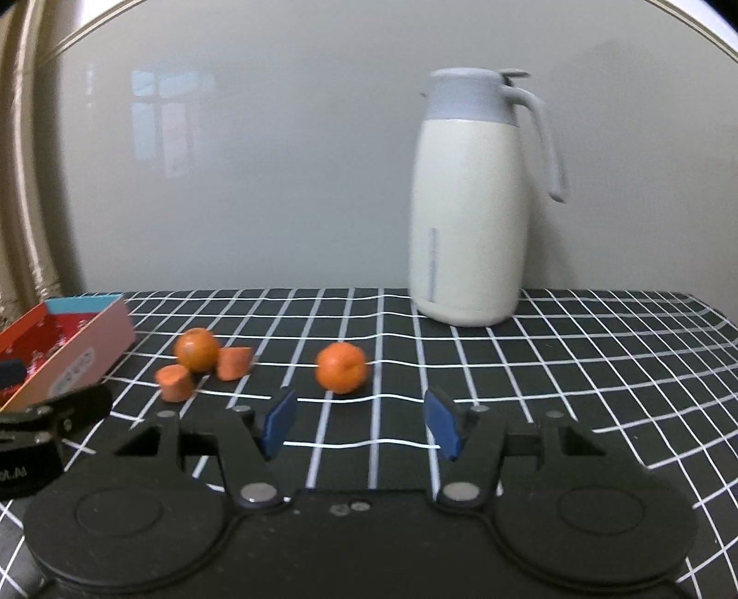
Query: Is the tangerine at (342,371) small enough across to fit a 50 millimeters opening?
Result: Yes
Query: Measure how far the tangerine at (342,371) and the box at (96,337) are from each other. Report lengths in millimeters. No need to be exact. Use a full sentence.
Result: The straight-line distance between the tangerine at (342,371) and the box at (96,337) is 248 millimeters.
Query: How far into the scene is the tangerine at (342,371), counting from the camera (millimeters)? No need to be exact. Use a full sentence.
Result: The distance between the camera and the tangerine at (342,371) comes out to 249 millimeters.
